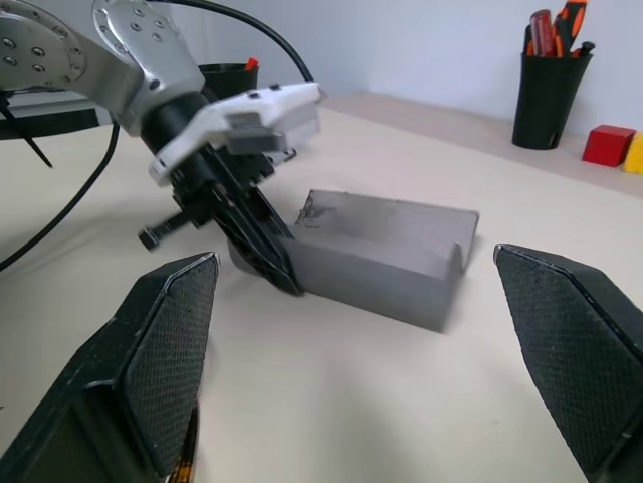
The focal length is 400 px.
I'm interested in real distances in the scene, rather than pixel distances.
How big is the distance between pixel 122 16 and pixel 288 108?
0.126 metres

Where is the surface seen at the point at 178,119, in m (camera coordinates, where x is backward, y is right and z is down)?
(-0.248, -0.086, -0.075)

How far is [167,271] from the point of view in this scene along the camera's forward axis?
7.8 centimetres

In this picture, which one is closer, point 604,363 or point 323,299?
point 604,363

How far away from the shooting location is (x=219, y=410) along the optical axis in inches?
7.75

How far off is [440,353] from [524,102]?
456 mm

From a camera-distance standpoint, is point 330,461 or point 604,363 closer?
point 604,363

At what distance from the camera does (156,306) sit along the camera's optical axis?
0.223ft

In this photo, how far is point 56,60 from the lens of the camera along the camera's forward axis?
0.222 meters

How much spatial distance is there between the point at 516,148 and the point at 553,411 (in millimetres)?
548

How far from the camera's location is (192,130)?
227mm

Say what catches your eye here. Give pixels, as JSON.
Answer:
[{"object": "case", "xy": [388, 252]}]

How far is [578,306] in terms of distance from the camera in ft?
0.229

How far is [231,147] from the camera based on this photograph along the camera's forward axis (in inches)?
8.64

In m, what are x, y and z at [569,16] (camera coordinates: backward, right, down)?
(-0.486, 0.313, -0.274)

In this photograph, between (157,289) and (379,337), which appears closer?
(157,289)

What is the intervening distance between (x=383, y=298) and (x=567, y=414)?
17.2 cm

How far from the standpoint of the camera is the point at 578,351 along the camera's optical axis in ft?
0.229
